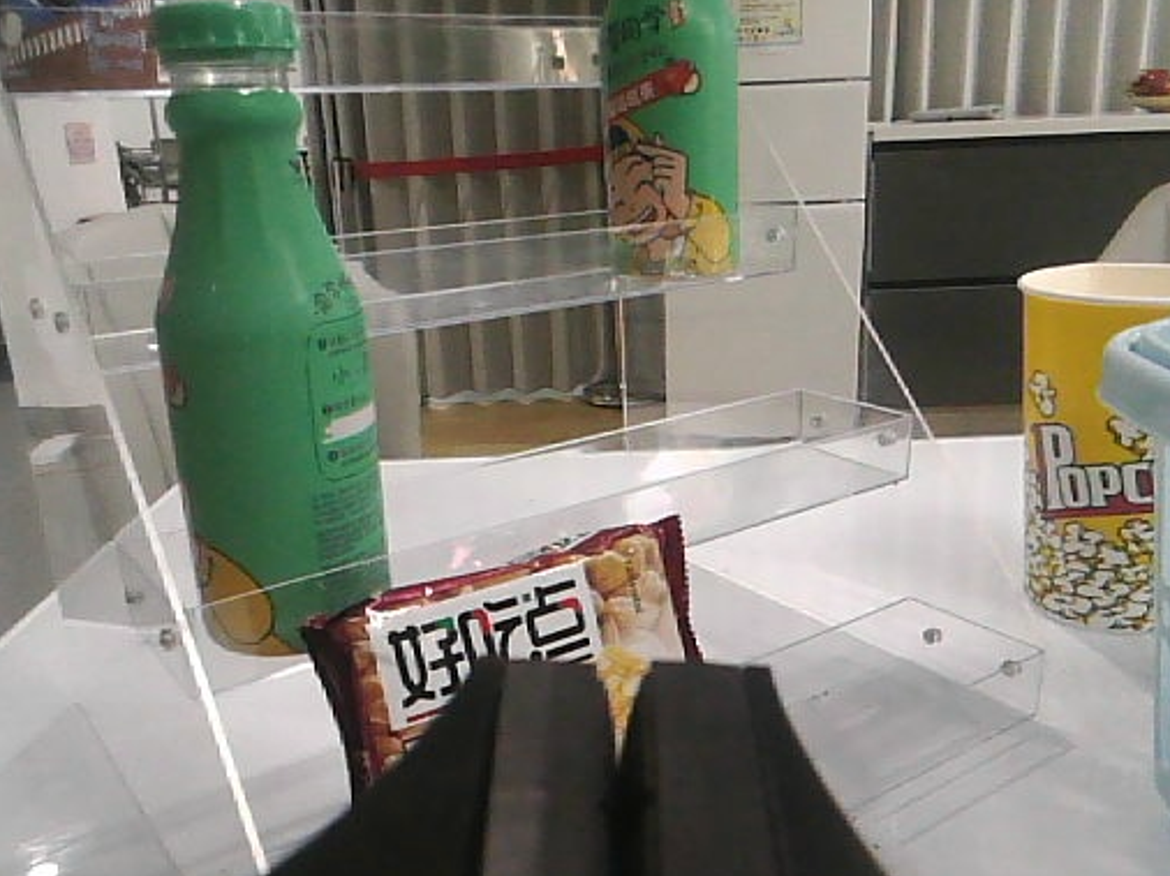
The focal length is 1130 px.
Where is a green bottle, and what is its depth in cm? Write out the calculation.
Pixel: (260, 317)
Endpoints: (158, 339), (361, 309)
Size in pixels = sqrt((361 - 158)**2 + (339 - 309)**2) = 205 px
Actual size ~ 6.3 cm
Depth = focal length * actual size / size in pixels = 1130 * 6.3 / 205 = 34.7 cm
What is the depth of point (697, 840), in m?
0.083
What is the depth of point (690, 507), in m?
0.471
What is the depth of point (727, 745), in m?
0.098
